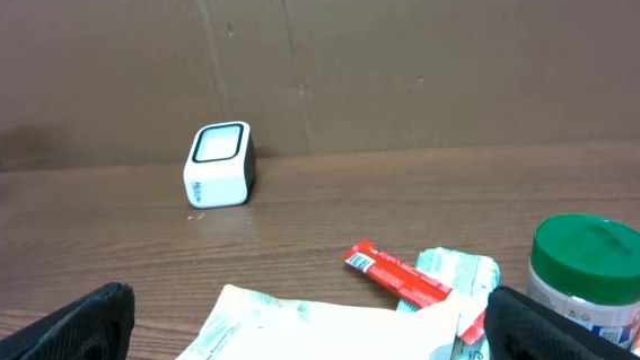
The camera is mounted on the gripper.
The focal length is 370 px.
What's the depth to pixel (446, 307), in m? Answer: Approximately 0.276 metres.
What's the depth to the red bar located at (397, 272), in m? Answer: Approximately 0.327 metres.
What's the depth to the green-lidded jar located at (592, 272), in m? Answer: Approximately 0.210 metres.
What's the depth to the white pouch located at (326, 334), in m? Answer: Approximately 0.264 metres.
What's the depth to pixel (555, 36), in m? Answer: Approximately 0.506 metres.
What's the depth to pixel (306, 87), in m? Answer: Approximately 0.608 metres.
